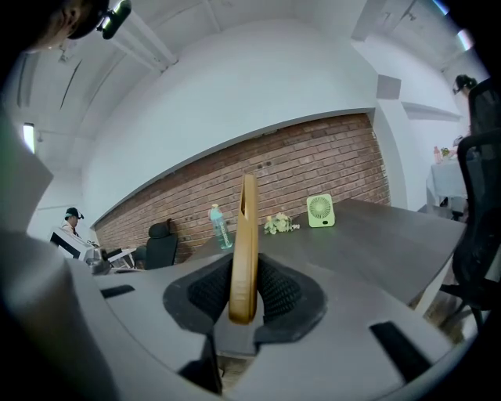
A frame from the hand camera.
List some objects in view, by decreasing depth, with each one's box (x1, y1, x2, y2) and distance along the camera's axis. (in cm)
- black office chair: [145, 219, 178, 270]; 88.5 cm
- white flower bunch: [265, 213, 300, 234]; 66.8 cm
- clear plastic bottle: [209, 204, 232, 249]; 66.7 cm
- green fan: [307, 194, 335, 227]; 56.2 cm

